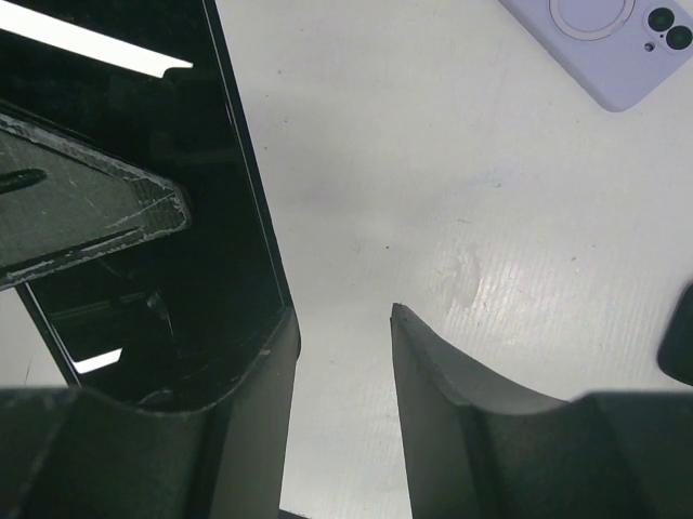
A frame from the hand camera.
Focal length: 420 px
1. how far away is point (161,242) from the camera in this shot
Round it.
roughly 0.12 m
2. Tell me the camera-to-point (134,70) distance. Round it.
roughly 0.11 m
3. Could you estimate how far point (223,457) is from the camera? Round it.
roughly 0.06 m
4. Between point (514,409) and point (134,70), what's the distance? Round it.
roughly 0.12 m
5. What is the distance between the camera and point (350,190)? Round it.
roughly 0.33 m
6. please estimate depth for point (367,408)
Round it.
roughly 0.34 m
